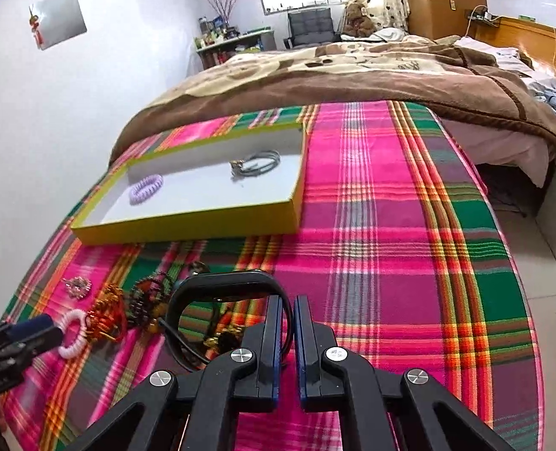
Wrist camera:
1. Estimate how far from the lens the point at (182, 302) is. Use a full sentence.
From where the picture was taken, the point at (182, 302) is about 12.4 cm away.
2. Estimate how far from the lens the point at (358, 299) is. Use a full sentence.
From where the picture was taken, the point at (358, 299) is about 15.3 cm away.
3. Estimate how far from the lens the point at (141, 73) is. Use a full sentence.
From where the picture was taken, the point at (141, 73) is about 161.1 cm away.
4. Estimate how far from the lens the point at (207, 30) is. Use a full sentence.
From where the picture was taken, the point at (207, 30) is about 225.2 cm away.
